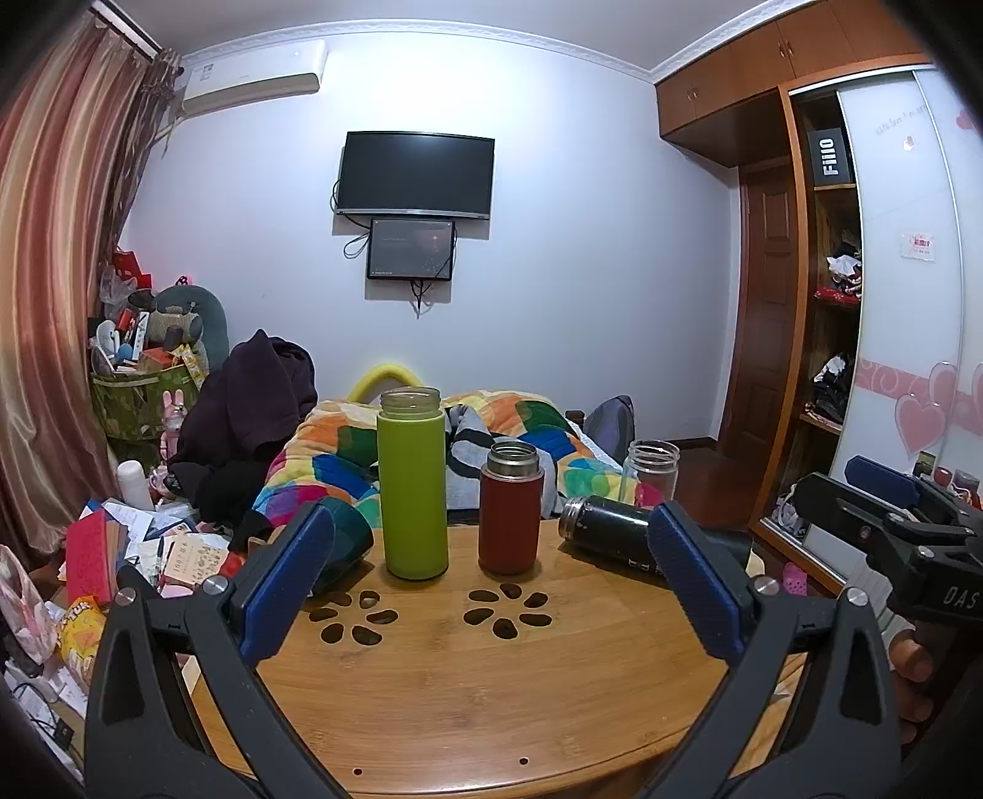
The green bottle is approximately 58 millimeters in width.
